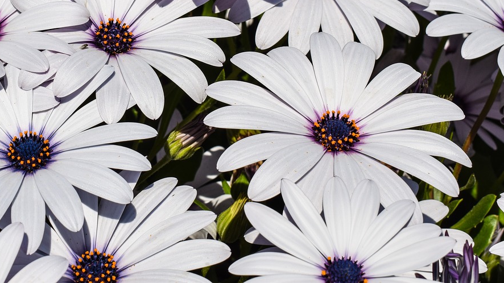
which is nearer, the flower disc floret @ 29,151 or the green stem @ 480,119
flower disc floret
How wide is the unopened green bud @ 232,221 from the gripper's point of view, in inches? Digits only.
0.3
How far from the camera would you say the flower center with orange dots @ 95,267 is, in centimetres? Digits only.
26.0
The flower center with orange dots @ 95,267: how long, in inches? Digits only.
0.4
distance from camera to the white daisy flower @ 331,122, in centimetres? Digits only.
28.1
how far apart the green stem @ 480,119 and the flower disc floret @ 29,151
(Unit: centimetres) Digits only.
13.4
